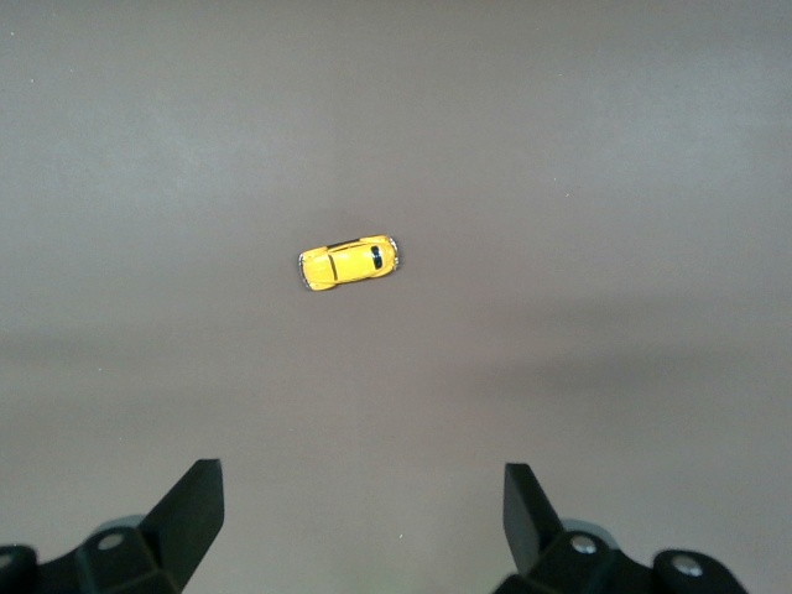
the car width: 4.4 cm
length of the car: 11.0 cm
